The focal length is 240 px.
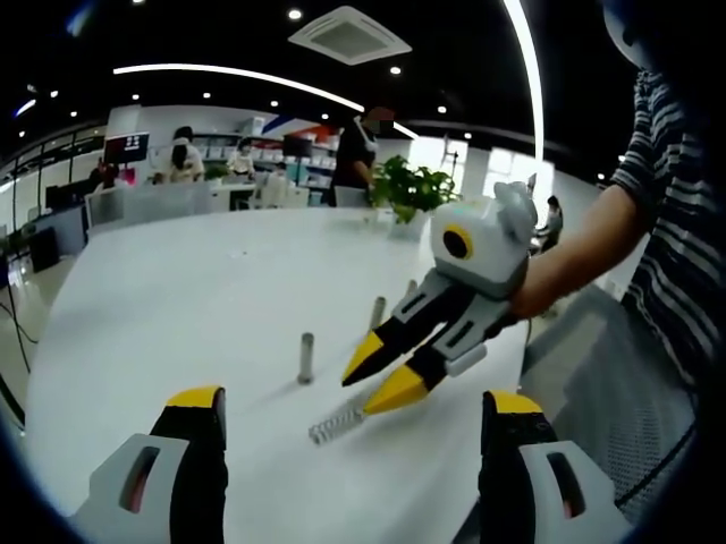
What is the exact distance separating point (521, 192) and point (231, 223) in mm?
901

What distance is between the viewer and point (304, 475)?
134mm

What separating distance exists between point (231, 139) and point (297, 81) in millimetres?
1788

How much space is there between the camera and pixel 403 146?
521.7 cm

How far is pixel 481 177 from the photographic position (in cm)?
434.3

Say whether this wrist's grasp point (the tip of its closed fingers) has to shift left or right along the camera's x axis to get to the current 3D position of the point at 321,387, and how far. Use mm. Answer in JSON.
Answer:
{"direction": "left", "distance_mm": 42}

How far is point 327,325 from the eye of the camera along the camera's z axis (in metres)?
0.326

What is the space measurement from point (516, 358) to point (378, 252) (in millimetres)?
487

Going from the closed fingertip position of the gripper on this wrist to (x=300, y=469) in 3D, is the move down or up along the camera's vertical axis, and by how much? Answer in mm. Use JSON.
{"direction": "down", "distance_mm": 85}

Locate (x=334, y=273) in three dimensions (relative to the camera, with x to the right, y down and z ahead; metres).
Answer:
(-0.053, -0.016, 0.500)

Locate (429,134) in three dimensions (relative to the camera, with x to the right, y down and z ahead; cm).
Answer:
(165.0, -347.9, 475.5)

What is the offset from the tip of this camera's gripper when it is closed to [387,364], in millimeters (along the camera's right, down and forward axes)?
(19, 9, 70)

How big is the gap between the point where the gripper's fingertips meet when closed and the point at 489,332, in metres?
0.101

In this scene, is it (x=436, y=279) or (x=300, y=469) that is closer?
(x=300, y=469)

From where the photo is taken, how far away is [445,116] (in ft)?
12.646

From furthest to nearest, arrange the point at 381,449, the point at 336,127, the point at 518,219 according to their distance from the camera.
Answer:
the point at 336,127 → the point at 381,449 → the point at 518,219

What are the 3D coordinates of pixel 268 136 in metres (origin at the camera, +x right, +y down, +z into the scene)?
(-1.929, -3.060, 4.155)

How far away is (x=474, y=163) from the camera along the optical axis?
4.385 metres

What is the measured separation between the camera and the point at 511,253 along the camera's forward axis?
141 millimetres

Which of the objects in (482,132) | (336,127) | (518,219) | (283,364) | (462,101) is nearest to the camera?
(518,219)

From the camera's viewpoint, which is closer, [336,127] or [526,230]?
[526,230]

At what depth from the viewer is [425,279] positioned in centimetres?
21.5

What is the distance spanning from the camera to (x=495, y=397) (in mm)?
89

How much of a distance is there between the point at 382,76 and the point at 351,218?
3.646 m

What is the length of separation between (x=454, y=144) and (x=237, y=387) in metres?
5.738

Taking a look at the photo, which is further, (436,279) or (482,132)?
(482,132)

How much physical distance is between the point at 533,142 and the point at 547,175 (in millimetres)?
715
